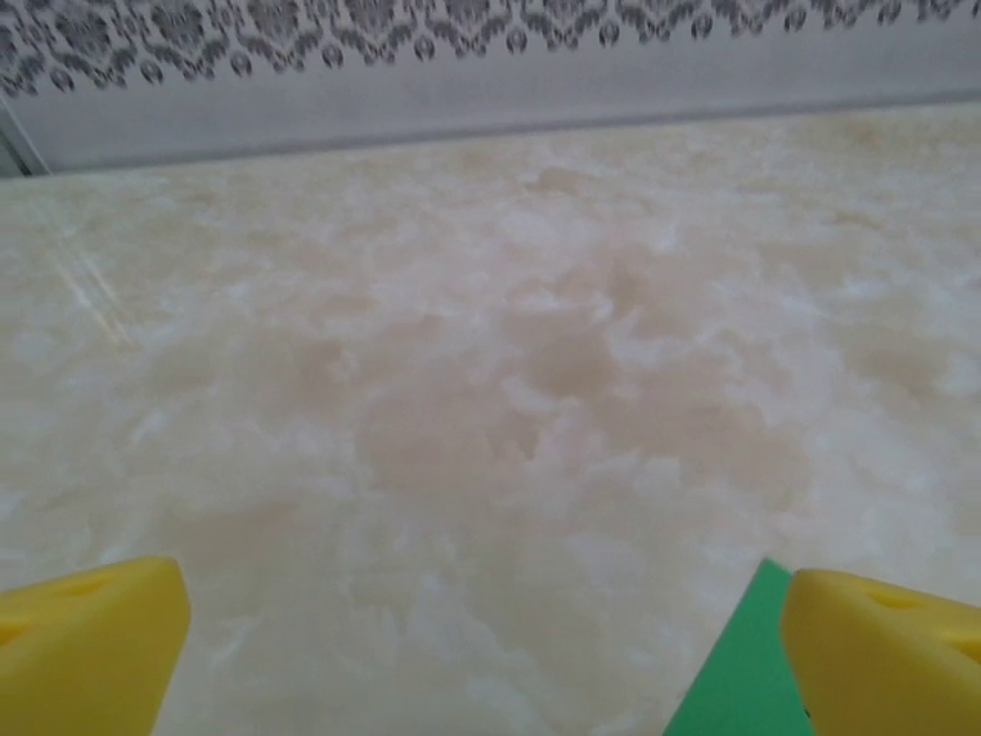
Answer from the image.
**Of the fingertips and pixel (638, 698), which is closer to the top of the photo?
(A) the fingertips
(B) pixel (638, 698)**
A

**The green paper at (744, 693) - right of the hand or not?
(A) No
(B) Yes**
B

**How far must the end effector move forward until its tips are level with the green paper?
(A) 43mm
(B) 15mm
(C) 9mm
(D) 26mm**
A

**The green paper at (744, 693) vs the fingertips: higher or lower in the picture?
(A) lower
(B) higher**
A

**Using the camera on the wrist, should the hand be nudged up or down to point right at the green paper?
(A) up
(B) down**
B

